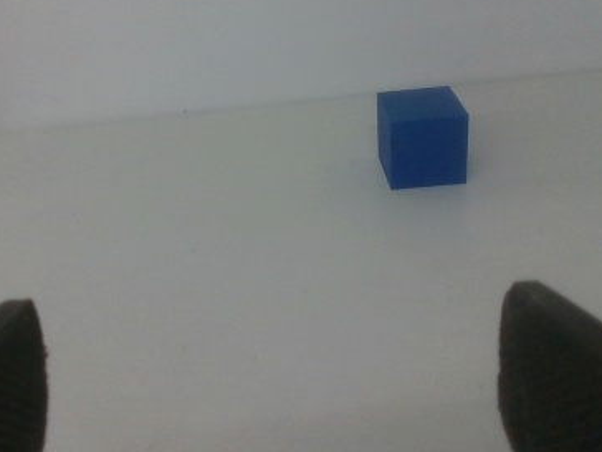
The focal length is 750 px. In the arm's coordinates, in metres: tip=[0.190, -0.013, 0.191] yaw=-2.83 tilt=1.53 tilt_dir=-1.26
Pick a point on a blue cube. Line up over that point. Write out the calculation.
Blue cube: at (422, 115)
Where the gripper would land: below the picture
Error right in the picture ≈ 0.097 m
Error up in the picture ≈ 0.349 m
Picture right, in the arm's axes = (cos(yaw), sin(yaw)) = (cos(-2.83), sin(-2.83)) = (-0.952, -0.307)
Picture up, in the arm's axes = (-sin(yaw), cos(yaw)) = (0.307, -0.952)
Move = error right * picture right + error up * picture up = 0.097 * (-0.952, -0.307) + 0.349 * (0.307, -0.952) = (0.015, -0.362) m
New position = tip + move = (0.190, -0.013) + (0.015, -0.362) = (0.205, -0.375) m
Length of the move = sqrt(0.015^2 + (-0.362)^2) = 0.362 m
Lined up already (within 0.02 m)? 0.362 >= 0.02, so no
